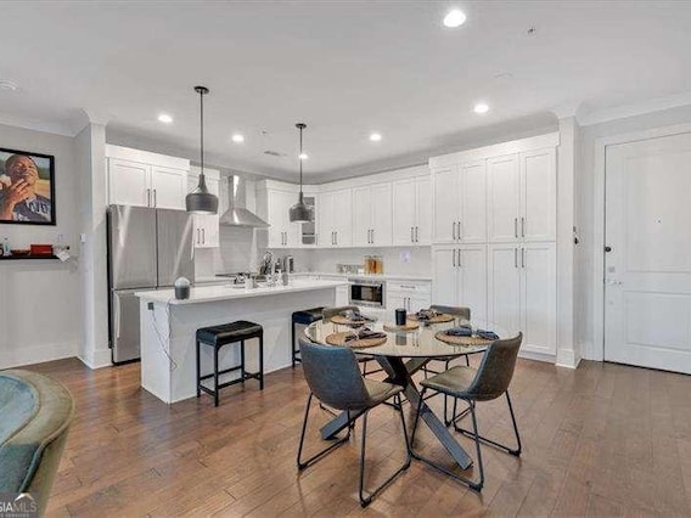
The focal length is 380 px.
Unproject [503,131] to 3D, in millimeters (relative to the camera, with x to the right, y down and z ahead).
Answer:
(1942, -1564, 4656)

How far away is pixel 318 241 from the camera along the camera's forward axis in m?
6.92

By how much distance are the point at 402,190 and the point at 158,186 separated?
333 cm

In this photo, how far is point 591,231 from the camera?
13.7 feet

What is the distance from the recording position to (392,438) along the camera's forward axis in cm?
258

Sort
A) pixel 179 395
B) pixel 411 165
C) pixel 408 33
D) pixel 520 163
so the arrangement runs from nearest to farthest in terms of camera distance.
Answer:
pixel 408 33, pixel 179 395, pixel 520 163, pixel 411 165

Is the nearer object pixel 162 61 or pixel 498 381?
pixel 498 381

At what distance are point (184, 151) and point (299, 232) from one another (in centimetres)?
232

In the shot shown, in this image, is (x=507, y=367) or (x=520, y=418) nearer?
(x=507, y=367)

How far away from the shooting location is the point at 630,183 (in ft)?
13.0

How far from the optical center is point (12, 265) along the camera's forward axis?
4230mm

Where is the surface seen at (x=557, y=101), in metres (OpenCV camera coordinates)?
(2.11, -1.57, 3.75)

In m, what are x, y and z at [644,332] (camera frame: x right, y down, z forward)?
(3.11, 0.77, 3.91)

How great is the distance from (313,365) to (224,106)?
2943 mm

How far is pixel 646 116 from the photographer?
384cm

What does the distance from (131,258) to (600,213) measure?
17.2ft

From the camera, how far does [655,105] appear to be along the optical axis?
3.75 meters

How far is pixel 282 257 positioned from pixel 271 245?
0.58 m

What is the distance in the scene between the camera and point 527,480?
2.08 m

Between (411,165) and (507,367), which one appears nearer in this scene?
(507,367)

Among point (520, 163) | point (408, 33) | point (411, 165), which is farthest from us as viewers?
point (411, 165)

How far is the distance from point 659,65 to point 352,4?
2.61 meters

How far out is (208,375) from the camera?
3512mm
